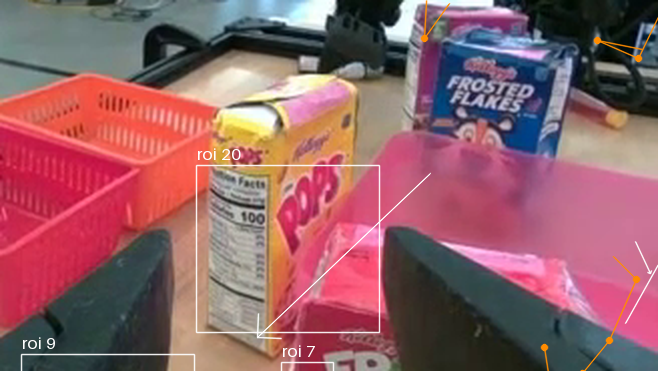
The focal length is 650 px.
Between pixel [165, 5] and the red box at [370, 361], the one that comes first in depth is the red box at [370, 361].
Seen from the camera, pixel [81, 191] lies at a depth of 15.1 inches.
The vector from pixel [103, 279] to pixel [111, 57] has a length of 130.7 inches.
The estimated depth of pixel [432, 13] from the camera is 19.3 inches.
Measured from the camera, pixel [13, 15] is 145.6 inches away.
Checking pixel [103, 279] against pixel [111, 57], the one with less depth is pixel [103, 279].
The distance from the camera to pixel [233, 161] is 11.0 inches.
